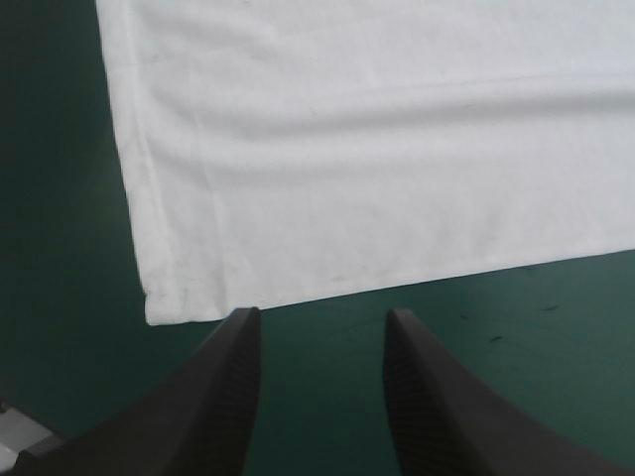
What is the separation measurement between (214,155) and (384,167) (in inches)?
4.02

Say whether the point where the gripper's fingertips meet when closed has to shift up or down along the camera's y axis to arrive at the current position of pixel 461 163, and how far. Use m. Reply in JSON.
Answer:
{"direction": "up", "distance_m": 0.060}

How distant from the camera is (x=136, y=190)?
1.006ft

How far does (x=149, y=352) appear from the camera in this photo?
30.5cm

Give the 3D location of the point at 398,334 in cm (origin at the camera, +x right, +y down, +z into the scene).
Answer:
(1.7, 2.5, 10.4)

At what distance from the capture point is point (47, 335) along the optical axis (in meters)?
0.32

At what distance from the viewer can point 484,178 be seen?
0.864 ft

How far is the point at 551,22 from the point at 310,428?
25.9 centimetres

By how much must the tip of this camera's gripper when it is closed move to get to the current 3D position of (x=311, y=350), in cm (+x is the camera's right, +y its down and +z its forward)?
(-0.5, 4.6, 16.2)

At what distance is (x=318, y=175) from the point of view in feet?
0.93

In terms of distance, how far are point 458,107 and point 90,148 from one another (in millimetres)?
227

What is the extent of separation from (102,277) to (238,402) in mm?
248

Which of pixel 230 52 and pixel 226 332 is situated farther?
pixel 230 52

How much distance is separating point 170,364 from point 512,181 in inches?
8.89

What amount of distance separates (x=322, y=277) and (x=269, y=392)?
0.247ft

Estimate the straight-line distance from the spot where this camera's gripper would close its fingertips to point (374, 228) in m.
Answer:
0.16

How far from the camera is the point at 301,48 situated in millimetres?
286

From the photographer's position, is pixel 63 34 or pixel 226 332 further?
pixel 63 34

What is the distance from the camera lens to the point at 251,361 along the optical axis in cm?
10.9

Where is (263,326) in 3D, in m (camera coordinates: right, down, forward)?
(-0.031, 0.066, 0.290)

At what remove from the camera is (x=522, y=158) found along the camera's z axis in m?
0.26

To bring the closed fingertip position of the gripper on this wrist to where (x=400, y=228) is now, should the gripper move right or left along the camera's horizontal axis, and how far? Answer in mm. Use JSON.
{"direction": "right", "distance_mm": 45}

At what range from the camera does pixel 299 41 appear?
0.940 ft

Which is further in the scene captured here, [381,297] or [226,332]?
[381,297]

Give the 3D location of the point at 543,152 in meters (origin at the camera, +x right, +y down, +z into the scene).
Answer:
(0.119, -0.033, 0.259)
